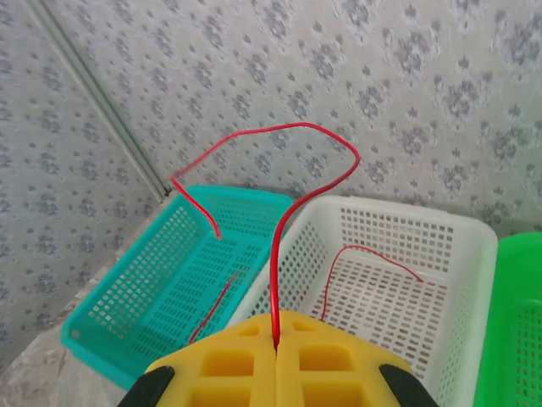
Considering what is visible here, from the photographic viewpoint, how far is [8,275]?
0.65m

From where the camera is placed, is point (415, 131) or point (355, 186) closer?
point (415, 131)

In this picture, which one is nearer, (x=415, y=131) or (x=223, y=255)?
(x=415, y=131)

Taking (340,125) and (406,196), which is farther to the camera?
(406,196)

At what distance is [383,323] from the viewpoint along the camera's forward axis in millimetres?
462

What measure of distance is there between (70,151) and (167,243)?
0.32 m

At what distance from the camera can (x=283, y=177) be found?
0.68 meters

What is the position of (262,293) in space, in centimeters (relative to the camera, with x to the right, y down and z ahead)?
(-1.3, 12.2, 44.9)

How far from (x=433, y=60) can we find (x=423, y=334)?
34.8 cm

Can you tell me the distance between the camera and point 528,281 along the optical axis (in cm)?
41.6

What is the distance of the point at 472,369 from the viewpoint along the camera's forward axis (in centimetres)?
30.3

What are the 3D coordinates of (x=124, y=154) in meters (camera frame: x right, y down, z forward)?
(-0.373, -0.124, 0.834)

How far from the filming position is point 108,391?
51.4 centimetres

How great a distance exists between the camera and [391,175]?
547 mm

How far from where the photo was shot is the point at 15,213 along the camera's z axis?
64.8 centimetres

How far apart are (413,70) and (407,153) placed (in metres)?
0.13

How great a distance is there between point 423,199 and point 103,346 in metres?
0.57

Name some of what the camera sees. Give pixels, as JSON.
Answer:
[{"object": "red cable", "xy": [275, 254]}]
